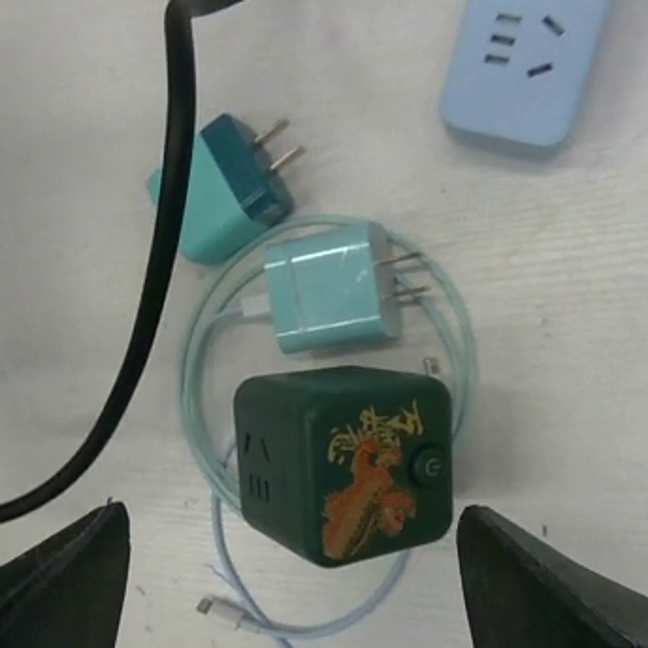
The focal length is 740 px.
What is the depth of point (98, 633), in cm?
12.8
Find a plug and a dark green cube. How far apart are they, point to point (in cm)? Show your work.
Plug: at (240, 198), depth: about 27.8 cm
Dark green cube: at (345, 447), depth: about 22.3 cm
Gap in the image plane: about 9.9 cm
Depth gap = 27.8 - 22.3 = 5.5 cm
Straight-line distance = sqrt(gap in the image plane^2 + depth gap^2) = sqrt(9.9^2 + 5.5^2) = 11.3 cm
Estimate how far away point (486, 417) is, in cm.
28.0
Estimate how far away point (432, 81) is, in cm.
27.6
